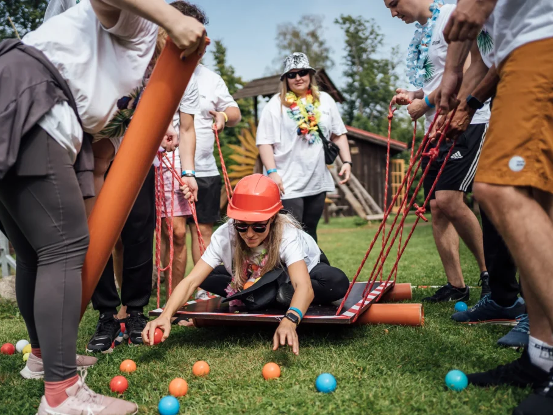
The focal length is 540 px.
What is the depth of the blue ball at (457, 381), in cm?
228.7
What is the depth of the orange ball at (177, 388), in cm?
249.0
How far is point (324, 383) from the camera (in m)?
2.40
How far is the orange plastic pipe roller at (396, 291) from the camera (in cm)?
451.6
